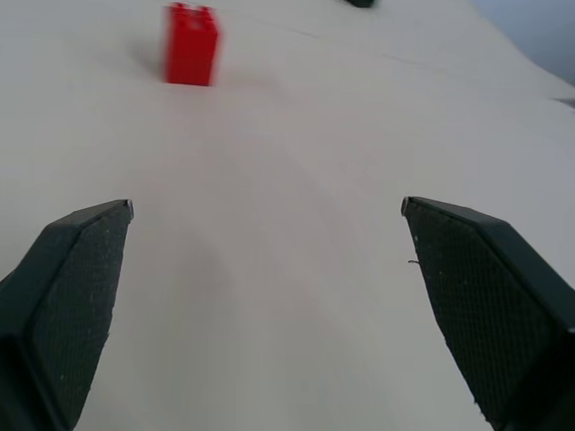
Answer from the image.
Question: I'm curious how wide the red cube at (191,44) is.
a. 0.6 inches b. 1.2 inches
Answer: b. 1.2 inches

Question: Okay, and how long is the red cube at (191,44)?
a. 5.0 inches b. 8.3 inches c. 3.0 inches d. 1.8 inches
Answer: d. 1.8 inches

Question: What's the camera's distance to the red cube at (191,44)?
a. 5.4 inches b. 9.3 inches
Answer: b. 9.3 inches

